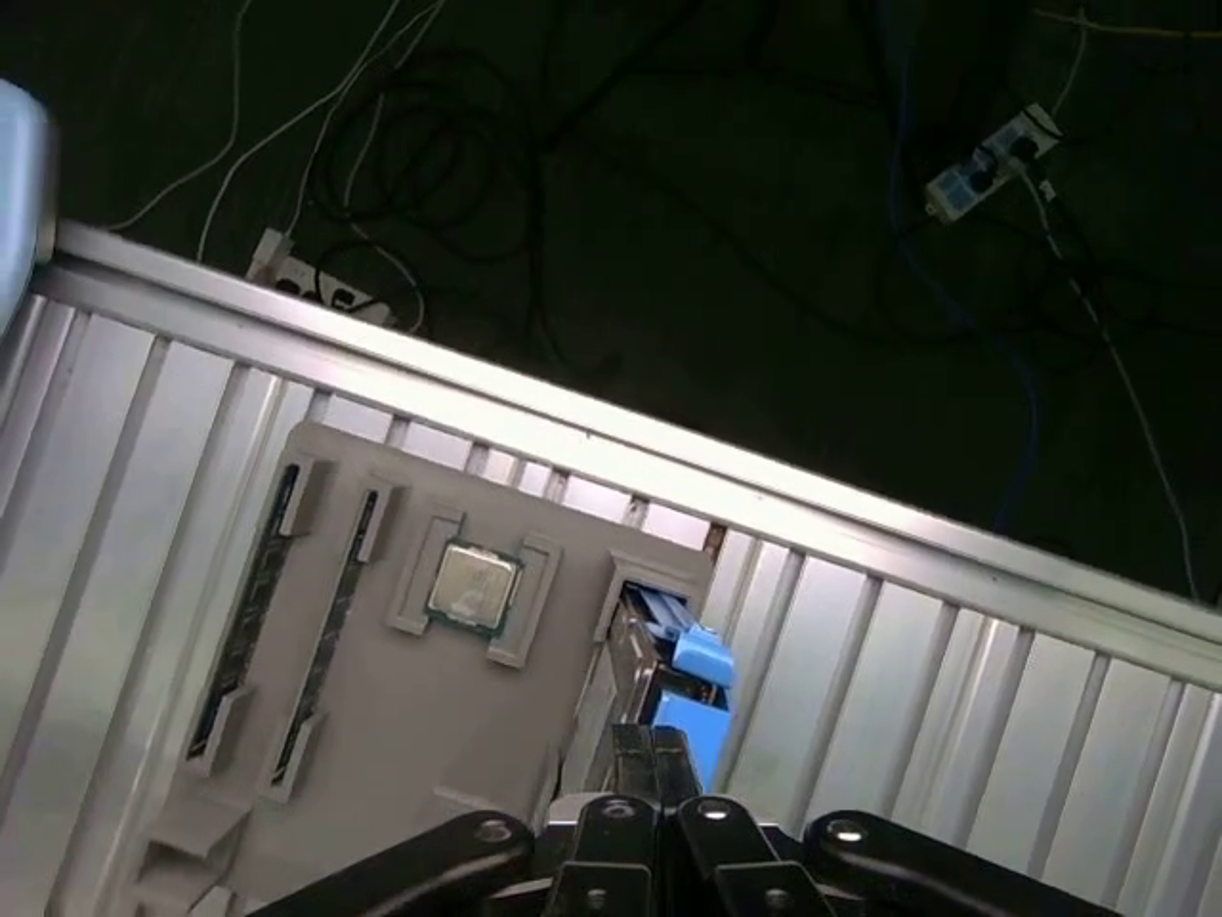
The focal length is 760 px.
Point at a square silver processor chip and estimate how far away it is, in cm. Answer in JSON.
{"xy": [472, 587], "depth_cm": 34.0}
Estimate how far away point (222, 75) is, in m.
1.206
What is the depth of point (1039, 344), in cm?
120.9
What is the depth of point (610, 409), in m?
0.363
